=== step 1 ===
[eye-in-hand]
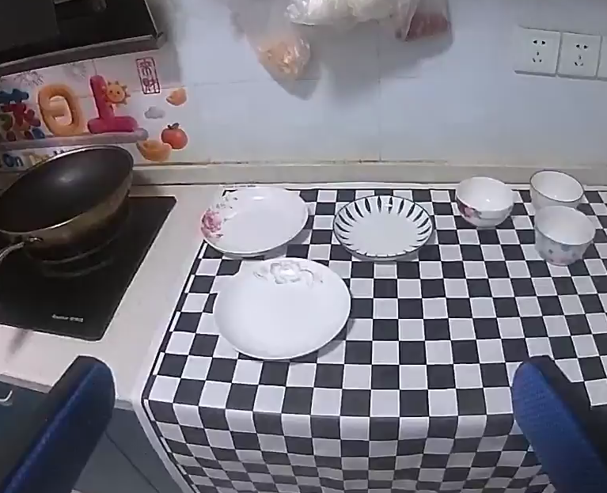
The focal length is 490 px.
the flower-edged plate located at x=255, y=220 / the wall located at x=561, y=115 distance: 65 cm
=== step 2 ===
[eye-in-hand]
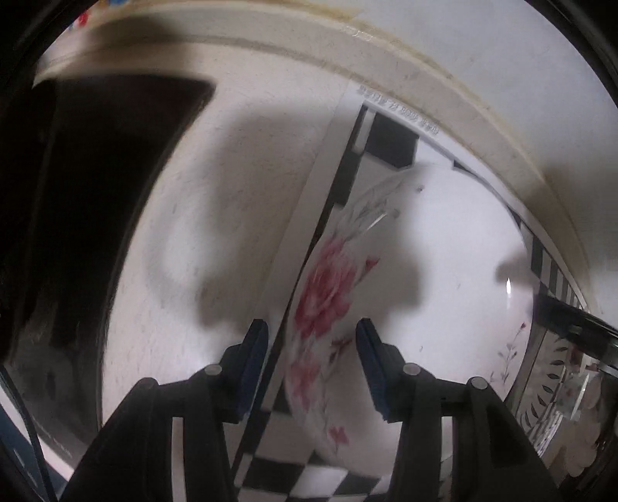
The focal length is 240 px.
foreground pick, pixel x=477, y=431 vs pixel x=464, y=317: pixel x=477, y=431
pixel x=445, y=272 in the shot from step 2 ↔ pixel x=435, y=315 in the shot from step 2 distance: 3 cm
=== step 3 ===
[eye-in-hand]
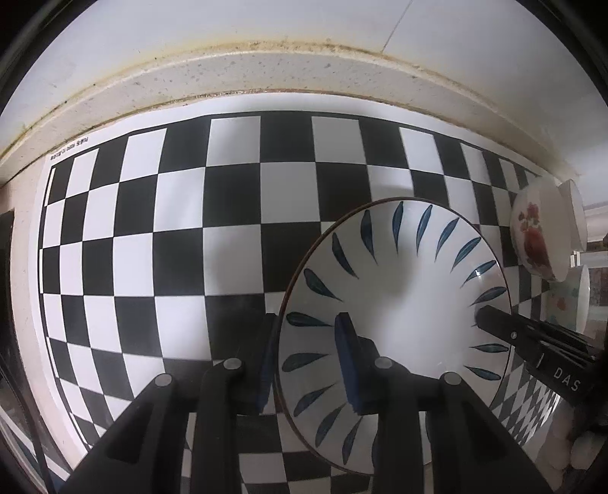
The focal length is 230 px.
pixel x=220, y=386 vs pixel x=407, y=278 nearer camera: pixel x=220, y=386
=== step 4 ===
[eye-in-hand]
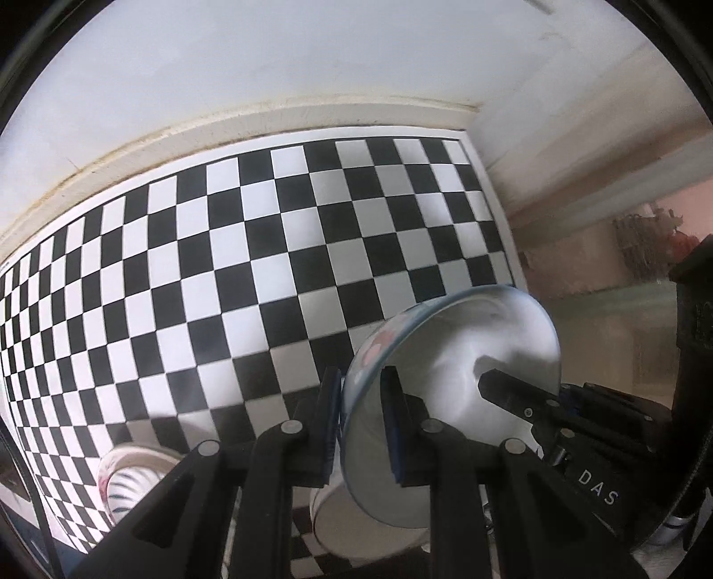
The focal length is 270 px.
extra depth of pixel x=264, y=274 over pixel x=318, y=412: 16 cm
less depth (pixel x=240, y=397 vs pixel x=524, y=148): pixel x=240, y=397
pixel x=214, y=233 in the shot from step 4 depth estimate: 24 cm
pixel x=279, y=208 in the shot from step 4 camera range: 25 cm
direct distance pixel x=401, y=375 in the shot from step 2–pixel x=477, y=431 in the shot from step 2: 3 cm
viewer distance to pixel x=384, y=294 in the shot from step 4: 27 cm
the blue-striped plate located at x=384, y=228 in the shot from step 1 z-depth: 89 cm
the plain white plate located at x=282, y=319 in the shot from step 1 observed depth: 73 cm
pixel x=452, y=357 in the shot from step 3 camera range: 14 cm
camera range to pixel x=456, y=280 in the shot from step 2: 13 cm
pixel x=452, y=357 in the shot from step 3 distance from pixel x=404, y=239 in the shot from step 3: 10 cm
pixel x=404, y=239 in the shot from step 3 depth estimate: 14 cm
